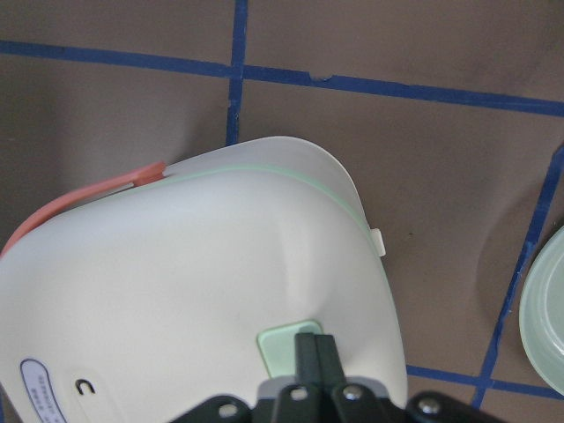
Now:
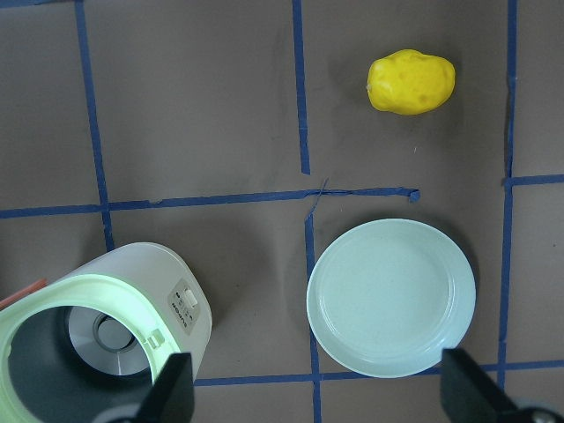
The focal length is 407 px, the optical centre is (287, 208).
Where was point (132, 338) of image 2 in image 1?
hidden
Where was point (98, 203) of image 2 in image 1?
[227, 62]
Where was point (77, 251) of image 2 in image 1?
[180, 135]
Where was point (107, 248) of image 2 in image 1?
[228, 138]
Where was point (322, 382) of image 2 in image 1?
[489, 390]
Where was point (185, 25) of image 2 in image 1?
out of view
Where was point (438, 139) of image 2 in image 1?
out of view
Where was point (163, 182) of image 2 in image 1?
[341, 46]
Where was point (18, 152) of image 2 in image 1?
out of view
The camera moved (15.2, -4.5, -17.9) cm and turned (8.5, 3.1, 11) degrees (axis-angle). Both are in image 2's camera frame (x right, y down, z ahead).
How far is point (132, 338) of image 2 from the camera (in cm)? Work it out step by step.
Same point in image 1: hidden, so can't triangulate
Depth by eye ≈ 45.3 cm
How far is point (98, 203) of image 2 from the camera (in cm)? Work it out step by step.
Same point in image 1: (227, 62)
Lens distortion: small
Without the rotation = (227, 62) rotated by (-8.5, -3.1, -11) degrees = (187, 141)
Disparity in x = 187 − 98 = 89 px
Pixels from centre = 187 − 287 = -100 px
Depth = (focal length × move right − pixels from centre × move ahead) ÷ disparity = (407 × 15.2 − (-100) × (-17.9)) ÷ 89 = (6186.4 − 1790) ÷ 89 = 4396.4 ÷ 89 = 49.4 cm
